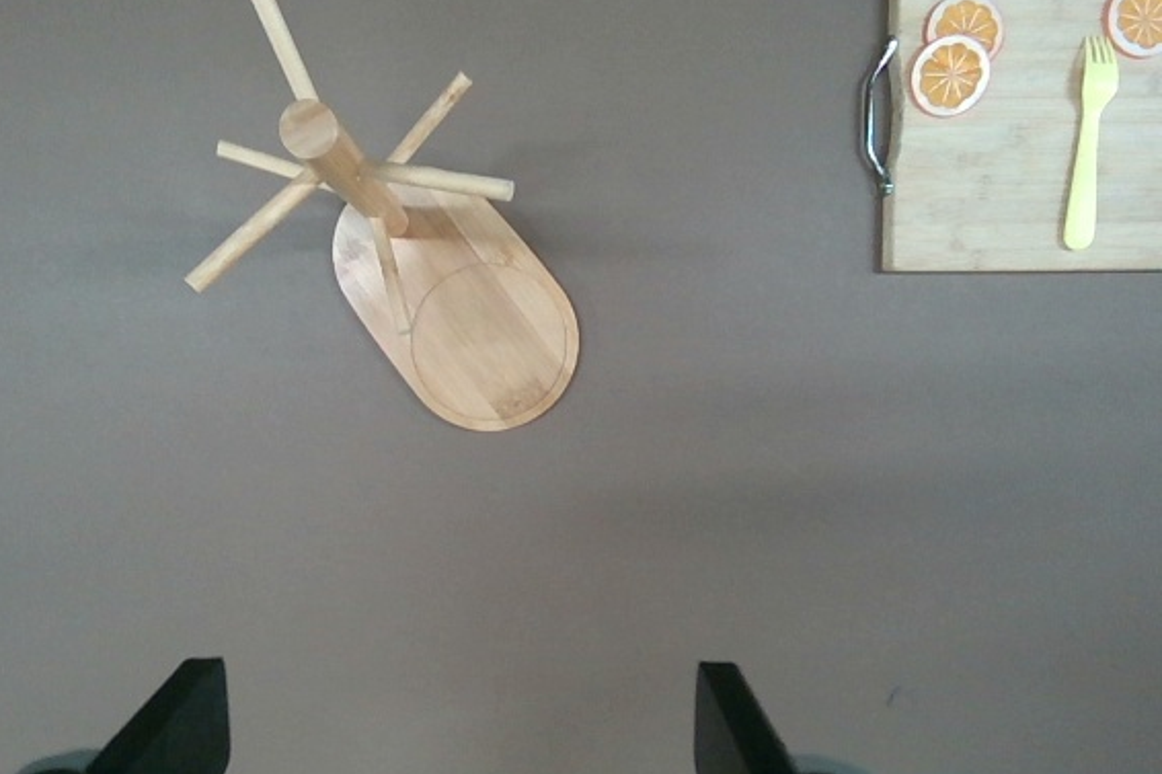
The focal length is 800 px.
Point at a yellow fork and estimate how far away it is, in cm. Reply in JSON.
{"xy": [1101, 58], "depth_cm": 59.5}
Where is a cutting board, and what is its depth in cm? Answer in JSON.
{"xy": [982, 177], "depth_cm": 60.5}
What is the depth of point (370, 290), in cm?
60.6
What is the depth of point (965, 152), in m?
0.603
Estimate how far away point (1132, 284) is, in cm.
63.4
